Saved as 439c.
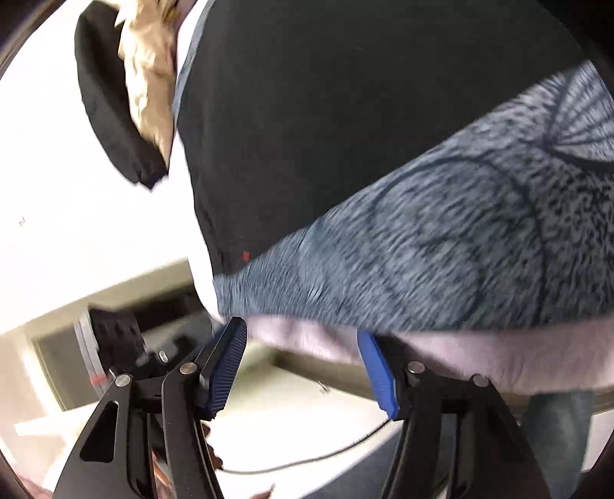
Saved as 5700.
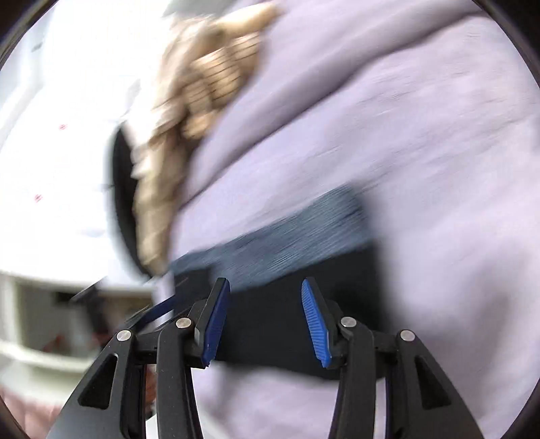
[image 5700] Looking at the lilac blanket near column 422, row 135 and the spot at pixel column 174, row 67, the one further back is the spot at pixel column 174, row 67.
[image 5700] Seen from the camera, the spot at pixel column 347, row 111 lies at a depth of 164 millimeters.
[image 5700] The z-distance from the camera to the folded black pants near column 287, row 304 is 190 millimeters.
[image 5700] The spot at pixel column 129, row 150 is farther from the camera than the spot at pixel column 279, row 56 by 186 millimeters.
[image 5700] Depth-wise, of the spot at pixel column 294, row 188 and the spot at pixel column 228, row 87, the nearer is the spot at pixel column 294, row 188.
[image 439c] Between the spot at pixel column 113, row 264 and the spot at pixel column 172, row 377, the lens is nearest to the spot at pixel column 172, row 377.
